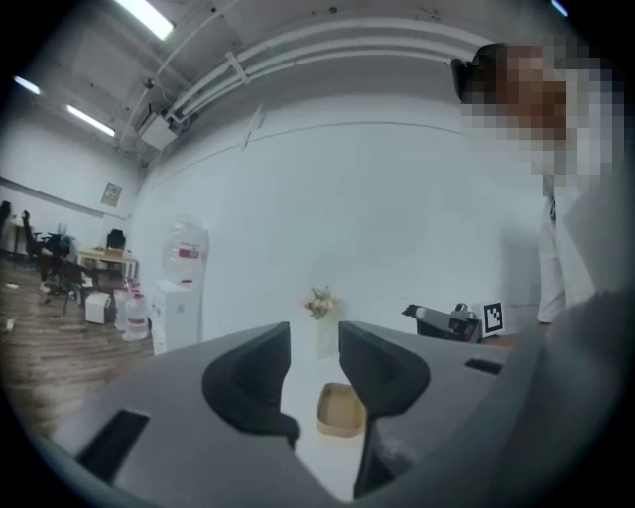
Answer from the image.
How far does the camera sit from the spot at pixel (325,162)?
It's about 86.3 cm away.
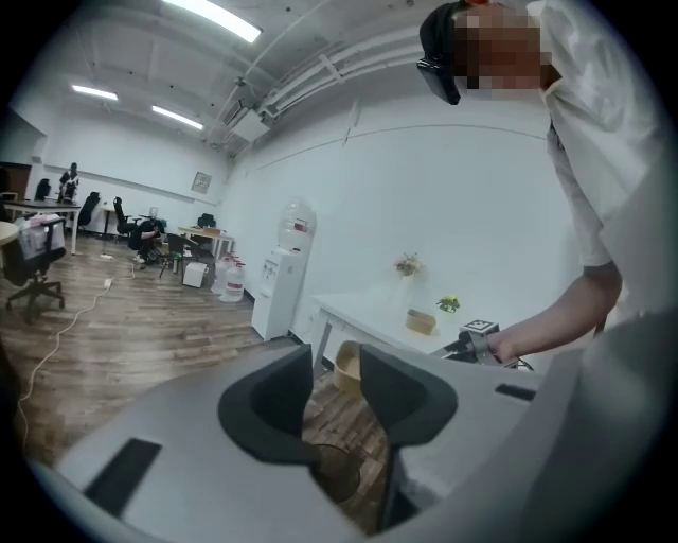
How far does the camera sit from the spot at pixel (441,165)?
It's about 89.4 cm away.
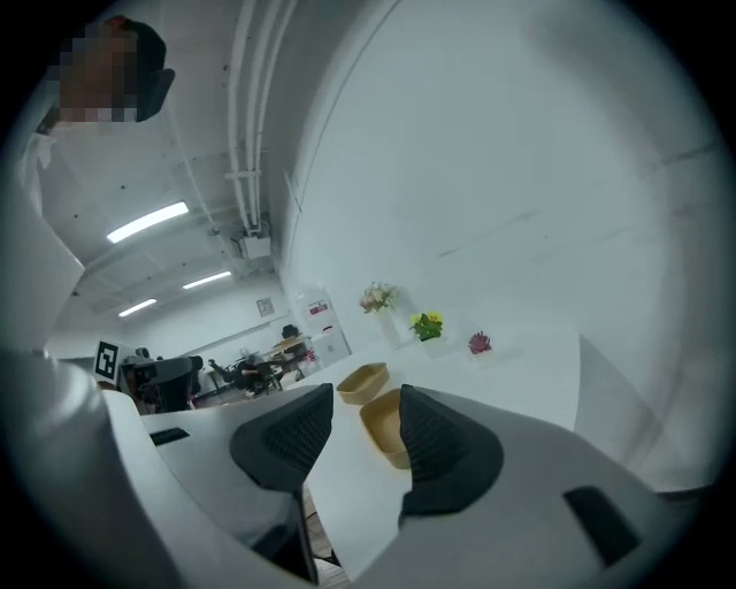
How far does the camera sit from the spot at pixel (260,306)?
It's about 480.5 cm away.
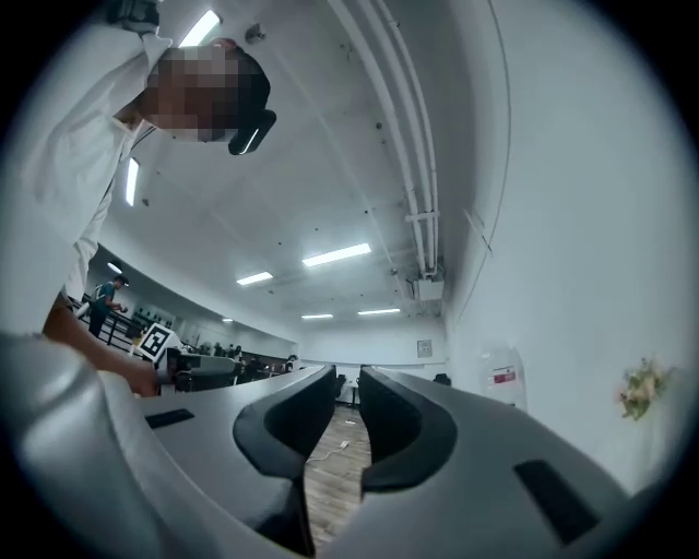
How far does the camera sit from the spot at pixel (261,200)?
It's about 274.2 cm away.
